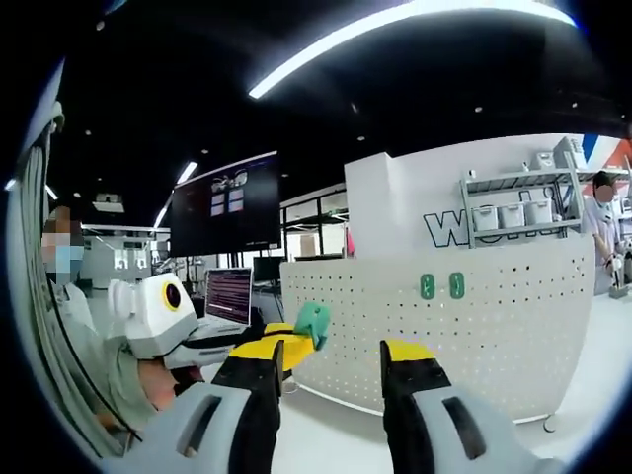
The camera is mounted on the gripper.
Give the depth of the laptop located at column 229, row 296 relative to the camera. Give it in metres. -> The camera depth at the laptop located at column 229, row 296 is 0.783 metres.
Roughly how far is the spot at column 335, row 240 from the laptop located at column 229, row 296 in the actual scene in metres? -> From the spot at column 335, row 240 to the laptop located at column 229, row 296 it is 3.341 metres.
From this vantage point, how far off is the spot at column 159, row 206 in metres? -> The spot at column 159, row 206 appears at a camera distance of 3.797 metres.
